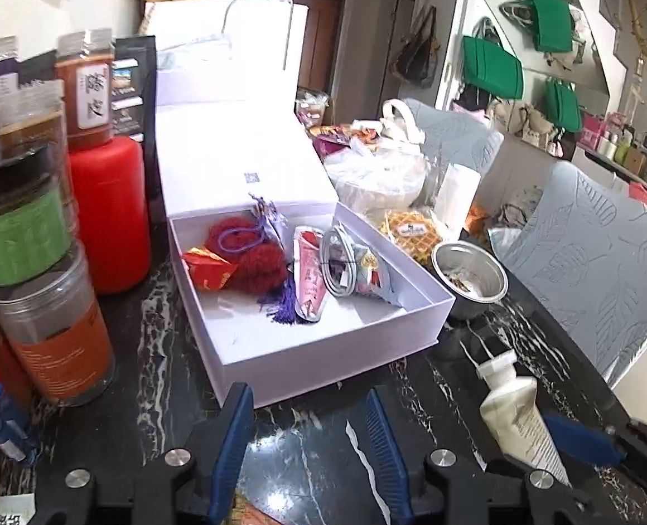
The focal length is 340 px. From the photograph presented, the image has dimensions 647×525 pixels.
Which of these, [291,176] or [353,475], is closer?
[353,475]

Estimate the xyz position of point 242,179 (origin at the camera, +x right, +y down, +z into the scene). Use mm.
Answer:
(-99, -105, 410)

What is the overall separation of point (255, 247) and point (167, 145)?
0.21 meters

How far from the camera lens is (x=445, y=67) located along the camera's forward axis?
174.0 cm

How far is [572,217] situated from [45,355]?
875 millimetres

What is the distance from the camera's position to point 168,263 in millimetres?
377

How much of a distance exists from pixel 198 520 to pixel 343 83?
12.975ft

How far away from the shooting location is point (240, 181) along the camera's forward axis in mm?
408

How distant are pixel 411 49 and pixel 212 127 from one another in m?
2.17

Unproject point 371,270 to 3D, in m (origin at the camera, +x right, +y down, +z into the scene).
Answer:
(0.048, 0.007, 0.343)

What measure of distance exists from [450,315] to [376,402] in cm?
29.5

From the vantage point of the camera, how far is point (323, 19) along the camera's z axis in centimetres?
320.6

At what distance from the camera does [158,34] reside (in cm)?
78.6

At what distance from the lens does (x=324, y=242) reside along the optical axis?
15.05 inches

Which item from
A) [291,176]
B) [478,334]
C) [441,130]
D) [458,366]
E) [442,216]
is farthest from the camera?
[441,130]

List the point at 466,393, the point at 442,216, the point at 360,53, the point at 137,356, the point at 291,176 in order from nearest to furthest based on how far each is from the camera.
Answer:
the point at 137,356
the point at 466,393
the point at 291,176
the point at 442,216
the point at 360,53

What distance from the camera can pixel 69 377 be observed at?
0.18 m

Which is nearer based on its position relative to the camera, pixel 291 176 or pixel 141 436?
pixel 141 436

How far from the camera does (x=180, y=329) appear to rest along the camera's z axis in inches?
11.51

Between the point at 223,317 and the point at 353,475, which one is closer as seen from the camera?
the point at 353,475

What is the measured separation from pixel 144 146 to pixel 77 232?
187mm

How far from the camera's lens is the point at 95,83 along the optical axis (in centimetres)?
22.5

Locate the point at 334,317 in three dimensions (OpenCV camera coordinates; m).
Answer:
(0.011, 0.055, 0.337)
